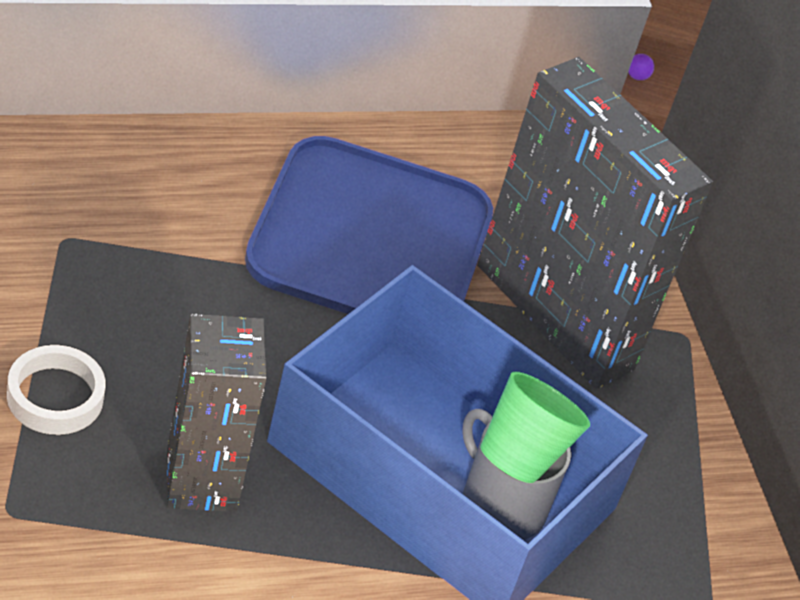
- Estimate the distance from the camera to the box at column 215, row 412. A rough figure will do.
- 1.9 meters
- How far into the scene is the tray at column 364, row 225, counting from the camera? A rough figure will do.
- 2.3 meters
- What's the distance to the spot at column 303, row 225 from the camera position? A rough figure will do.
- 2.3 meters
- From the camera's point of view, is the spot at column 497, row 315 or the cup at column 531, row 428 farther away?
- the spot at column 497, row 315
